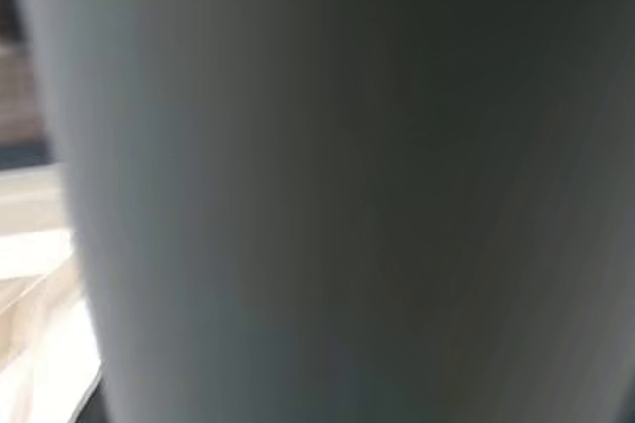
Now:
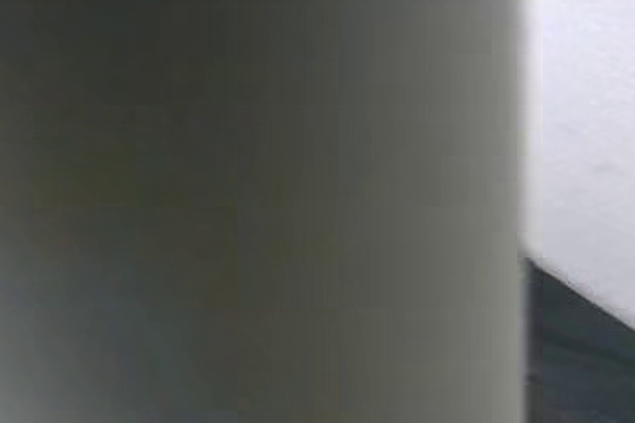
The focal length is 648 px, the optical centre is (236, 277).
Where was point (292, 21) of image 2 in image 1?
out of view
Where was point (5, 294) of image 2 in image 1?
out of view
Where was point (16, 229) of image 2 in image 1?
out of view
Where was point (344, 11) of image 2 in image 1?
out of view
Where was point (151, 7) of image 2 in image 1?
out of view
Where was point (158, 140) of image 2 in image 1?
out of view
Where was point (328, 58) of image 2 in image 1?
out of view
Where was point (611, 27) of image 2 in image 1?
out of view
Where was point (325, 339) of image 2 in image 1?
out of view
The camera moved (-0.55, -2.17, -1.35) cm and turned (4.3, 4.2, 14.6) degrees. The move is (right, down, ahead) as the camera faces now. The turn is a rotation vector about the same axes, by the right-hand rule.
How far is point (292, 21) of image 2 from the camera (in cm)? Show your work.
Match in image 1: out of view, so can't triangulate
Depth by eye ≈ 4.1 cm
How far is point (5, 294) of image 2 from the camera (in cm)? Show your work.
Match in image 1: out of view, so can't triangulate
Depth by eye ≈ 4.4 cm
